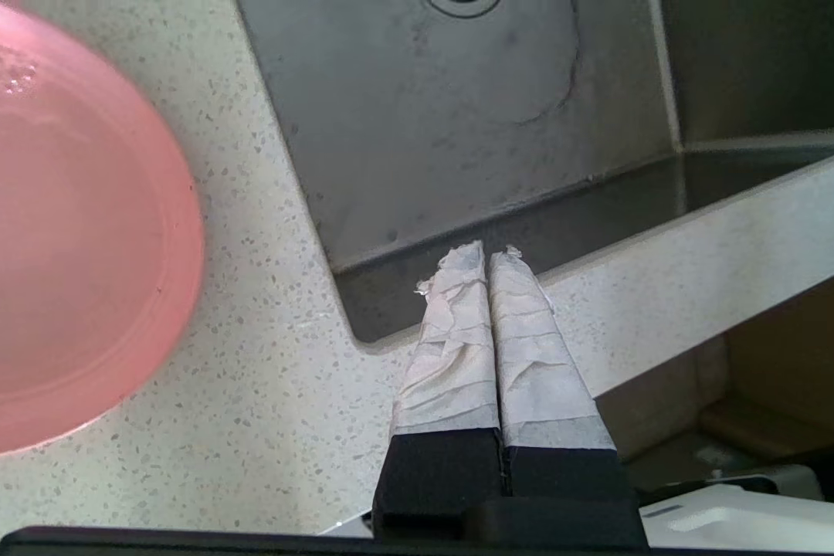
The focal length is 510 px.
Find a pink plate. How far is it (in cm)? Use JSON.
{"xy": [46, 247], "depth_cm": 23.9}
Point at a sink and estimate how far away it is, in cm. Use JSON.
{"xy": [478, 116], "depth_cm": 54.9}
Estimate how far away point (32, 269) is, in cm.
23.7
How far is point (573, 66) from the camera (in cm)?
57.9
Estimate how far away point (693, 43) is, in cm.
56.9
